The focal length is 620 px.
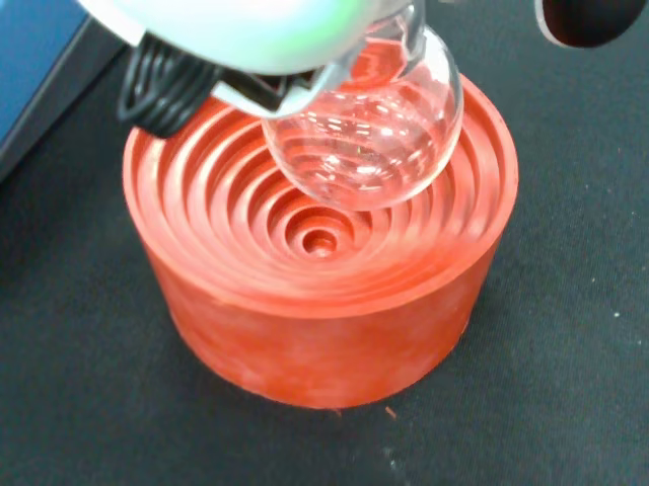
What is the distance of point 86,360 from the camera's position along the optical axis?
16.9 cm

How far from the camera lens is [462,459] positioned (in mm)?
155

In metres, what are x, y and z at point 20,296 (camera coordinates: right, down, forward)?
(-0.088, 0.015, 0.181)

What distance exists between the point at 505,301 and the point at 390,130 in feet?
0.252

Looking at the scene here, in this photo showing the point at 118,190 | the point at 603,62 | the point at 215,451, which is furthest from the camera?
the point at 603,62

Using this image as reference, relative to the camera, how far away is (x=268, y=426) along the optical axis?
15.9 centimetres

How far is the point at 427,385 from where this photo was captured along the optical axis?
166 millimetres

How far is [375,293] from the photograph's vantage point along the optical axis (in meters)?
0.133

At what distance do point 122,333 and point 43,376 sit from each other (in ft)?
0.073

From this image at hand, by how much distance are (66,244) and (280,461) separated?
9.5 centimetres

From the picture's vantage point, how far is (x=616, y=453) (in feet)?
0.513

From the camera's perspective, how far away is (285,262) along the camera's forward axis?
0.509ft

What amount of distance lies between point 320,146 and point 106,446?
9.2cm

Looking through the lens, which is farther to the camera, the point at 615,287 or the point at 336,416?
the point at 615,287

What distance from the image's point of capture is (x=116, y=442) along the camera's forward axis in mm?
156

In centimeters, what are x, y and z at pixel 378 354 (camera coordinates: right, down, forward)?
(1.2, 2.6, 14.2)

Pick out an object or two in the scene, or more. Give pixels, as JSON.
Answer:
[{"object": "small clear glass round-bottom flask", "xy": [367, 136]}, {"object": "red ribbed ring stand", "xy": [321, 293]}]

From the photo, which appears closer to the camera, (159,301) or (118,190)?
(159,301)
